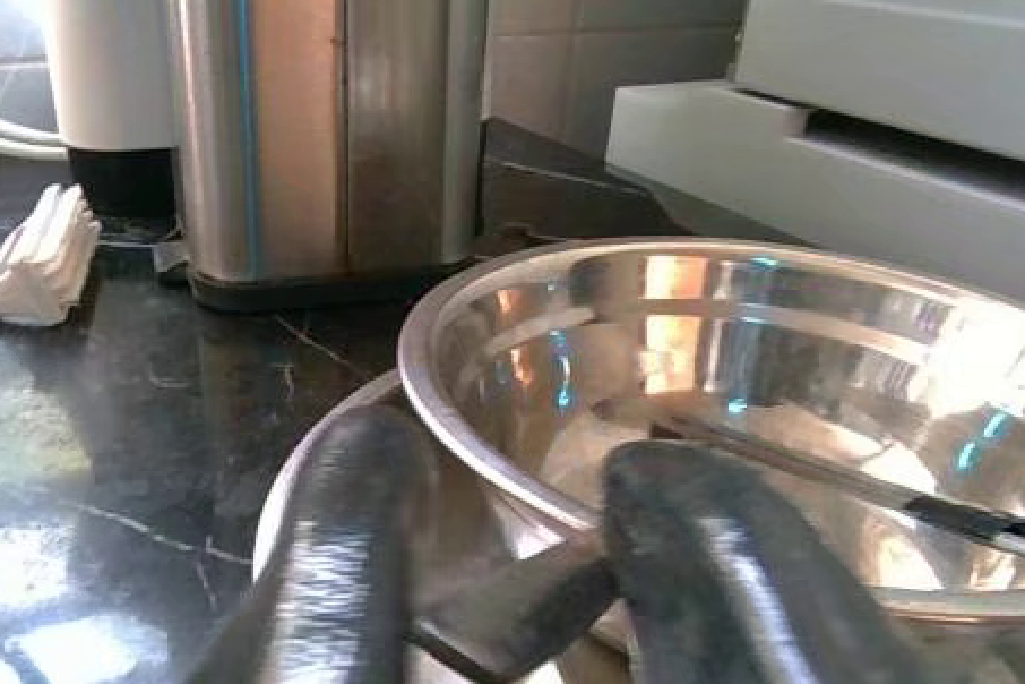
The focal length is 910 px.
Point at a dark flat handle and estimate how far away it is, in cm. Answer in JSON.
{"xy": [510, 608], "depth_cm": 9.2}
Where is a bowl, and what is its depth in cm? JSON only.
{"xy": [747, 379], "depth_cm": 22.1}
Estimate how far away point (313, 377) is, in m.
0.289
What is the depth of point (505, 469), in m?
0.152
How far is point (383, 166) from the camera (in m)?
0.317
